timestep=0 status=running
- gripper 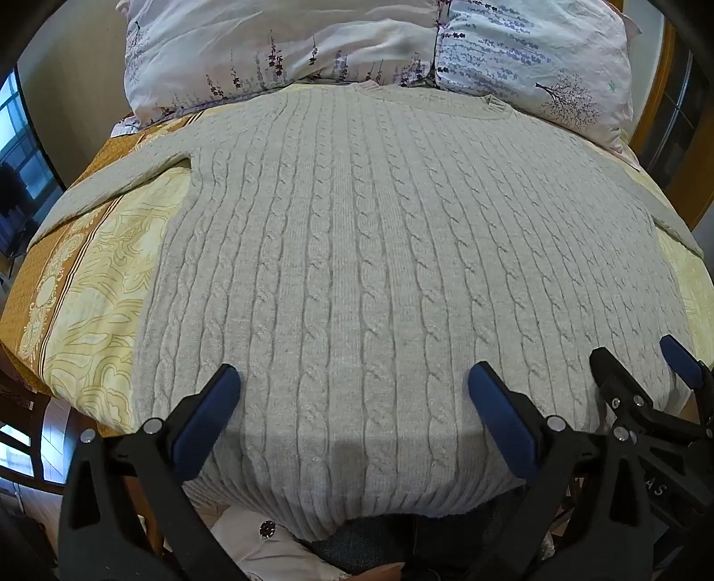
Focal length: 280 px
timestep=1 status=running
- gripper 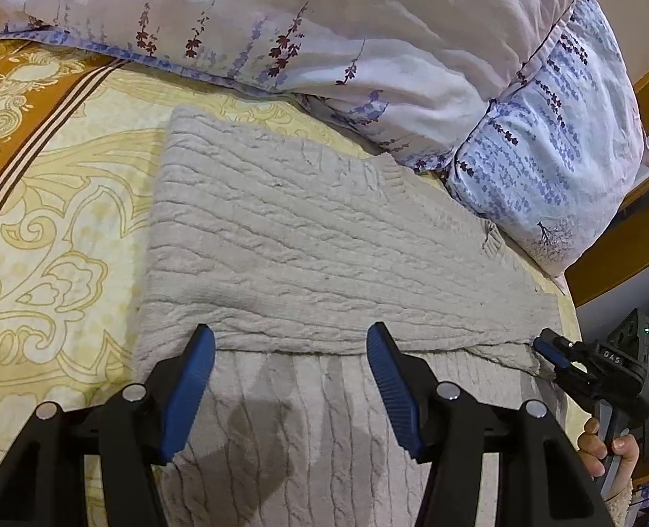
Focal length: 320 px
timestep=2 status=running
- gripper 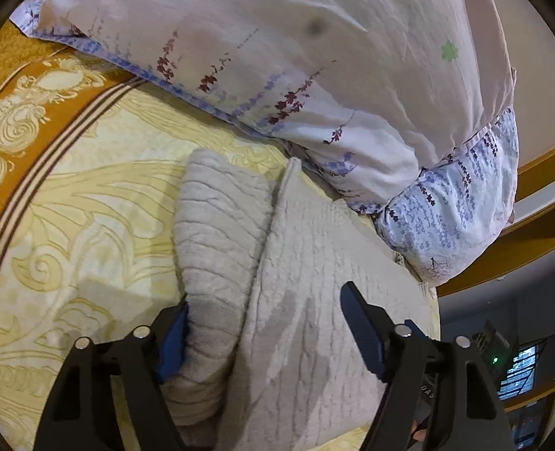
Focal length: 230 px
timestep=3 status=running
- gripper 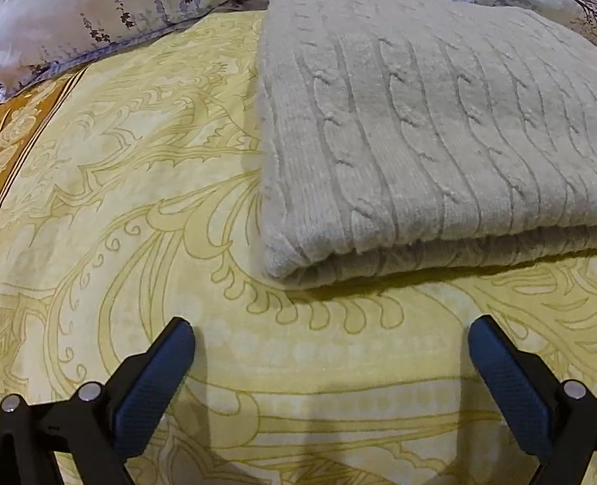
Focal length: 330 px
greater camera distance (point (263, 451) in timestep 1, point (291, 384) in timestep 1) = Point (291, 384) in timestep 1.
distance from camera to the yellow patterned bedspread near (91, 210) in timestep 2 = 3.5 inches.
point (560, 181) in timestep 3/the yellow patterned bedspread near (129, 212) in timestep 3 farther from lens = The yellow patterned bedspread near (129, 212) in timestep 3.
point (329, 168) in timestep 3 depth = 3.8 inches.
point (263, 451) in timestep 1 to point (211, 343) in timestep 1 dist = 2.2 inches.
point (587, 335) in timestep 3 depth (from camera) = 3.6 inches.
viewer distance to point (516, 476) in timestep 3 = 2.8 inches.
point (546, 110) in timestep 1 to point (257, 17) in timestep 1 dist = 12.9 inches.
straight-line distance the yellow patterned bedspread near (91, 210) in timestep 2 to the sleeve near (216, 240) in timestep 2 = 2.8 inches.
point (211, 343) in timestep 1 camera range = 4.2 inches.
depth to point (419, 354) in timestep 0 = 4.5 inches.
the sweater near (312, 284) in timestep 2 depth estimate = 5.7 inches.
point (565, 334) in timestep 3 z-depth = 3.7 inches.
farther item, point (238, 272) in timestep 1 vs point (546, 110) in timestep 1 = Point (546, 110) in timestep 1.
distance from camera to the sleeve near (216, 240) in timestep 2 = 4.5 inches.
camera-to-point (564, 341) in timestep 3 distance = 3.6 inches.
